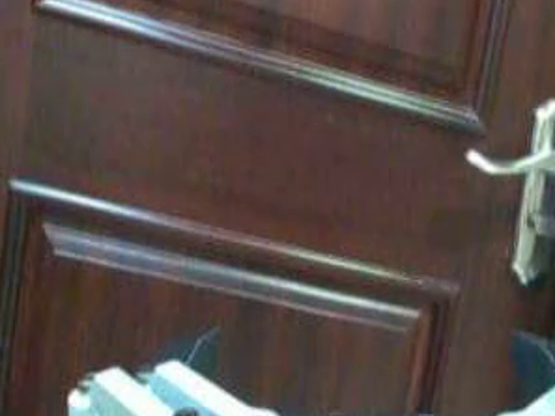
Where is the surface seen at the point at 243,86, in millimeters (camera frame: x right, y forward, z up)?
(-32, 583, 88)

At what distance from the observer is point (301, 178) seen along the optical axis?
59.6 centimetres

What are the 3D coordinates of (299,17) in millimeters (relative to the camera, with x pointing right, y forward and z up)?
(22, 575, 137)

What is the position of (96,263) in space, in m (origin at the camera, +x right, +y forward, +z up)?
(-0.171, 0.602, -0.039)

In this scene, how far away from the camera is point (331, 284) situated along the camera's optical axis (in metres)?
0.612

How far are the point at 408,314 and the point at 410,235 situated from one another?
0.201 ft

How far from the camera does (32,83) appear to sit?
1.890 feet

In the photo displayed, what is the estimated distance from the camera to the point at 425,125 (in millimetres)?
593

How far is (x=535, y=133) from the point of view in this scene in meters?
0.595

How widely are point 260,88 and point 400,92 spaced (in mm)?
137

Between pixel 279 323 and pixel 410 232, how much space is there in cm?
14.8

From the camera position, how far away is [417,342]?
2.047 ft

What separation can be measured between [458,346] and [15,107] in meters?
0.466

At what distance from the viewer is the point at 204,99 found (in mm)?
583

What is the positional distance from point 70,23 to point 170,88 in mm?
100

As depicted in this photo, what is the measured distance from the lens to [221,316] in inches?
24.05

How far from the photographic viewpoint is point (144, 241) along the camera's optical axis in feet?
1.970

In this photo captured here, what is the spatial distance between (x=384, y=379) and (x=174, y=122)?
0.940ft
